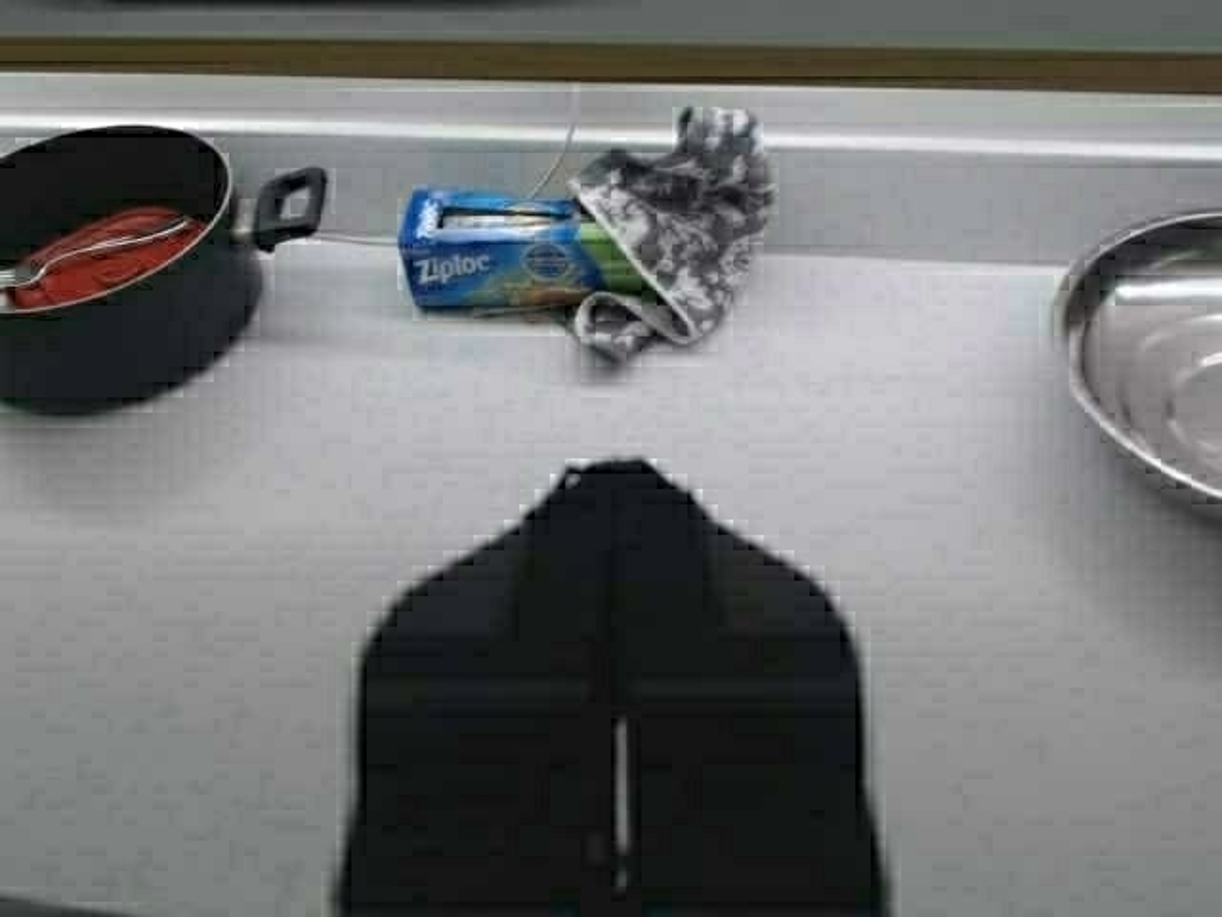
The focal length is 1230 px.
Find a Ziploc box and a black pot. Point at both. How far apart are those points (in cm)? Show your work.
Ziploc box: at (472, 247), depth: about 85.5 cm
Black pot: at (104, 352), depth: about 80.8 cm
Difference across the image: about 24.9 cm
Depth difference = 85.5 - 80.8 = 4.7 cm
Straight-line distance = sqrt(difference across the image^2 + depth difference^2) = sqrt(24.9^2 + 4.7^2) = 25.3 cm
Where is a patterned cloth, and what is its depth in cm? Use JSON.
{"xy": [690, 211], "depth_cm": 84.4}
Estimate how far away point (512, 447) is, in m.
0.803
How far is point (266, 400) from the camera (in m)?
0.845
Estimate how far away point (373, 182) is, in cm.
93.2
